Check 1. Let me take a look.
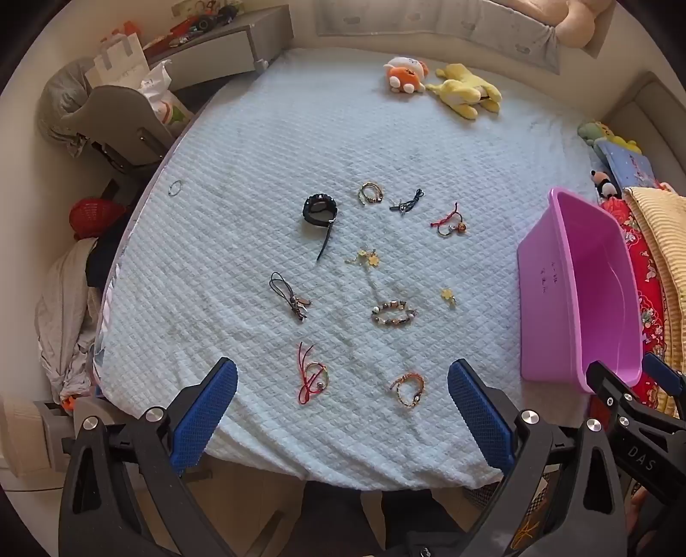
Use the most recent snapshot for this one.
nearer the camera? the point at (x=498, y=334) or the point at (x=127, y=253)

the point at (x=498, y=334)

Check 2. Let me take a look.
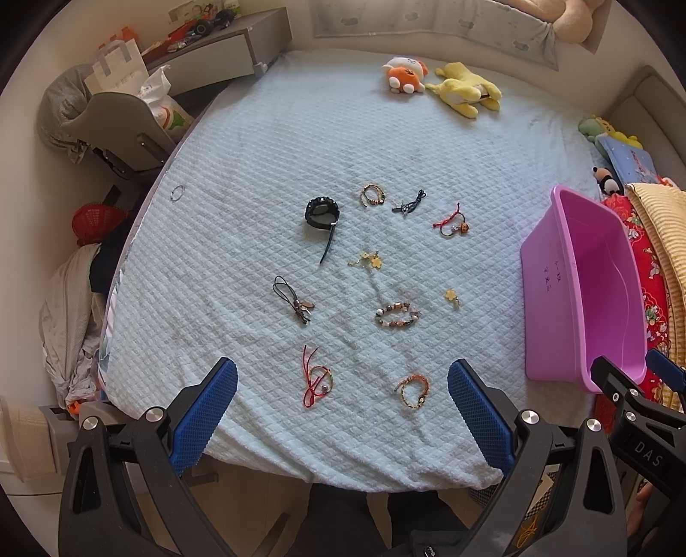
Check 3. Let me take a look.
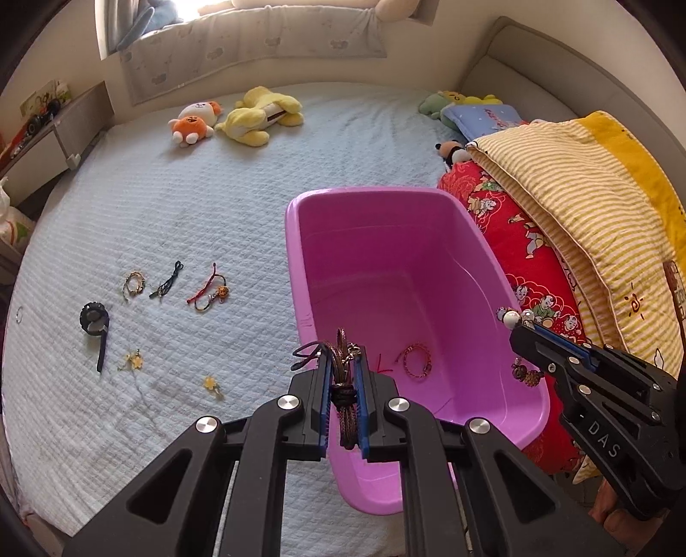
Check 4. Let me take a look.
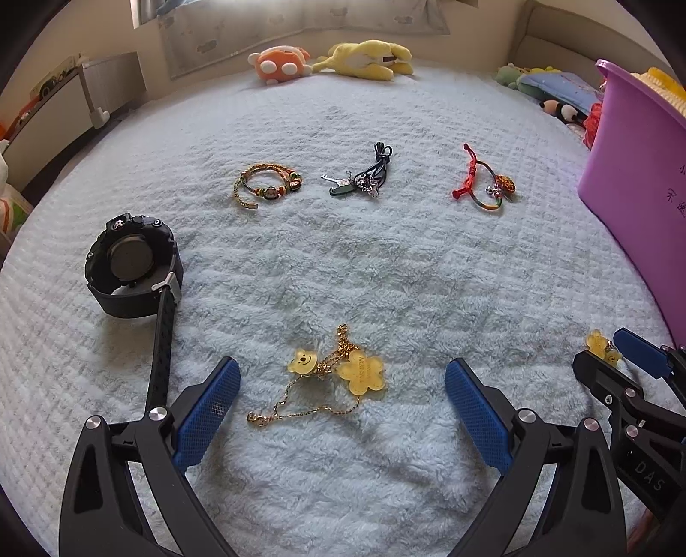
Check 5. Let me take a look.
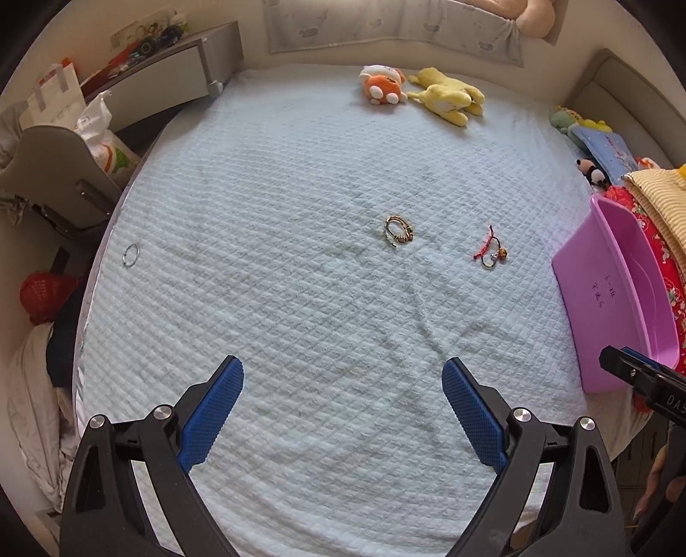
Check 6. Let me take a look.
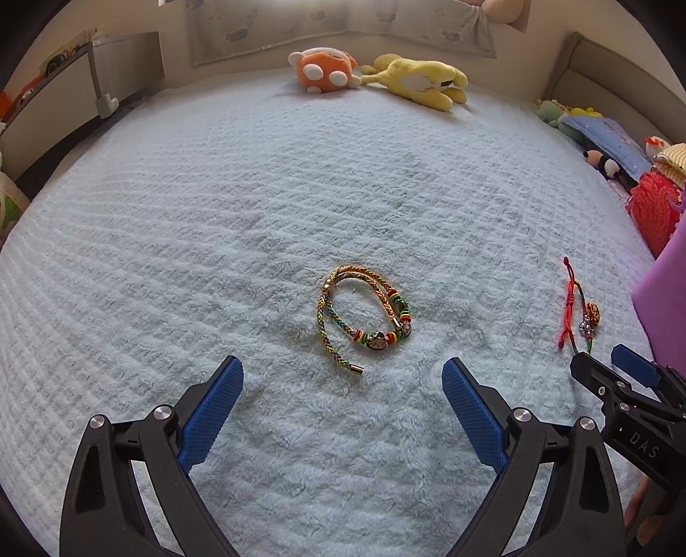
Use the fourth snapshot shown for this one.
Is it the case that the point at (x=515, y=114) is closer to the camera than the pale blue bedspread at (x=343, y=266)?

no

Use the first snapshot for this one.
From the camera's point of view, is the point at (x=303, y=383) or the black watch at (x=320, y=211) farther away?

the black watch at (x=320, y=211)

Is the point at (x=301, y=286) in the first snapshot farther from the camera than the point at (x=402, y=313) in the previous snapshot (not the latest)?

yes

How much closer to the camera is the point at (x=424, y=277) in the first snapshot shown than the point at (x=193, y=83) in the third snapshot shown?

244 millimeters

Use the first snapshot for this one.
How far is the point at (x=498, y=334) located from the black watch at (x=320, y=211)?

442 millimeters

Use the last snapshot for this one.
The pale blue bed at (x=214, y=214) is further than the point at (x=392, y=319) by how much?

43 millimeters

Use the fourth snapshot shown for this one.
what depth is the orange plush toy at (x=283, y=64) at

416 millimeters

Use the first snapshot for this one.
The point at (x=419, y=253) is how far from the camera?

494 millimeters

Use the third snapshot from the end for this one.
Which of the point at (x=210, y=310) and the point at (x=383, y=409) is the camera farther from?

the point at (x=210, y=310)

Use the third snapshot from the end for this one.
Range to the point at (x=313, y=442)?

92 millimeters

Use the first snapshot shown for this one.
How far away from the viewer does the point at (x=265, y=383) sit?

426 millimeters

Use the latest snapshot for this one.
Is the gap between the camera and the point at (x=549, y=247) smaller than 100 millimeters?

no

